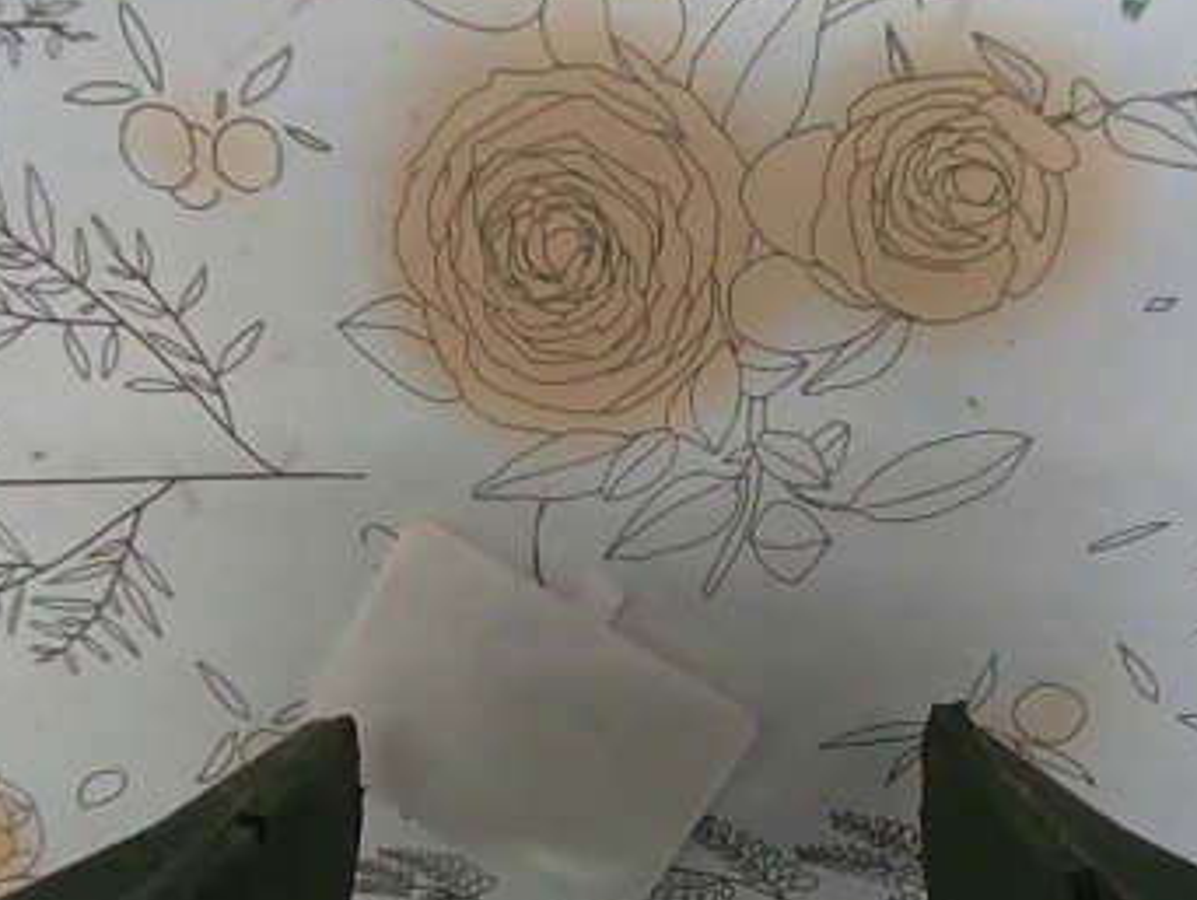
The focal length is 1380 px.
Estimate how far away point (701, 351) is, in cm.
15.5
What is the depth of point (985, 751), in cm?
13.3
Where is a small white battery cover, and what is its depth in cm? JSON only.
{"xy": [530, 737], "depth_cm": 17.3}
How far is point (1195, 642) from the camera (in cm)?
15.8
